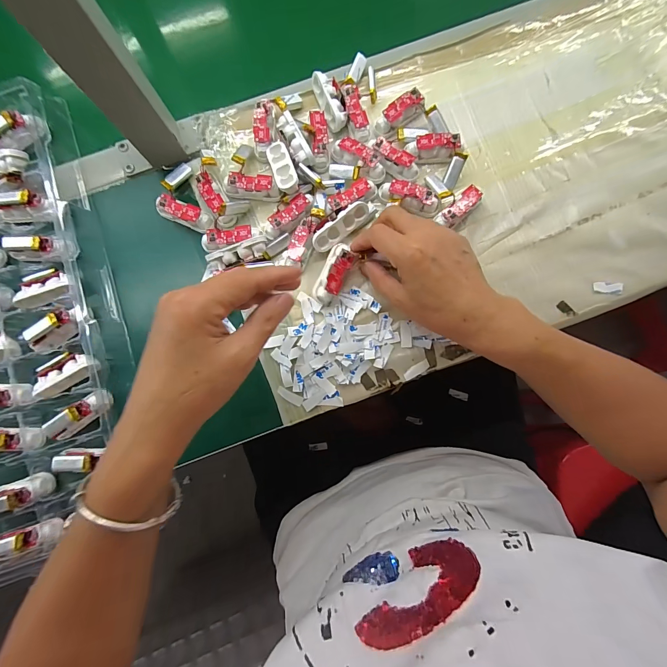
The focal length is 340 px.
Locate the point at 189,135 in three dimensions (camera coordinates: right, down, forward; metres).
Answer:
(-0.154, -0.213, 0.361)

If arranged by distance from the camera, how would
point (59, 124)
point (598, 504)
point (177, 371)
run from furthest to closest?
1. point (598, 504)
2. point (59, 124)
3. point (177, 371)

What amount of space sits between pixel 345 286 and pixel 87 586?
0.295 m

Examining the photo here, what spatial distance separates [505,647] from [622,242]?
0.365 m

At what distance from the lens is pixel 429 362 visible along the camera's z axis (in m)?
0.329

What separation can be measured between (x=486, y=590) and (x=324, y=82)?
0.451 meters

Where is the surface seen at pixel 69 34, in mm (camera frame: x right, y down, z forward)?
(-176, -199, 224)

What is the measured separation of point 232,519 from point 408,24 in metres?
1.202

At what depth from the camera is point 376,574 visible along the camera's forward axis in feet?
0.855

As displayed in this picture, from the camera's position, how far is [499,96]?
36.4 cm

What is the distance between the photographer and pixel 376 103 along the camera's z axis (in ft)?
1.192

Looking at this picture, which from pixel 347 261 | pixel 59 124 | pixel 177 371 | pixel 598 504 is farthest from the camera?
pixel 598 504

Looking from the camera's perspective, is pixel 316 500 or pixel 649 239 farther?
pixel 316 500

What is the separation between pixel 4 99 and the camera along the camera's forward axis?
0.343m

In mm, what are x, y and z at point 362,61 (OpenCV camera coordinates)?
(30, -288, 356)

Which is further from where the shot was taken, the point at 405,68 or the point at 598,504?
the point at 598,504

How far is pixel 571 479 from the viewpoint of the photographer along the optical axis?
0.583 meters

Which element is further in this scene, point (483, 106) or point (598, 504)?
point (598, 504)

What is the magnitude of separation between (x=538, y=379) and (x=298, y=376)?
213 mm

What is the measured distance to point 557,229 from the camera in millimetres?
344

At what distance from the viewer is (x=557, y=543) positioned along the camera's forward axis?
0.235 m

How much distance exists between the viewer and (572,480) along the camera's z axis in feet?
1.912

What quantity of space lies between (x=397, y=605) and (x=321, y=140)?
0.400m
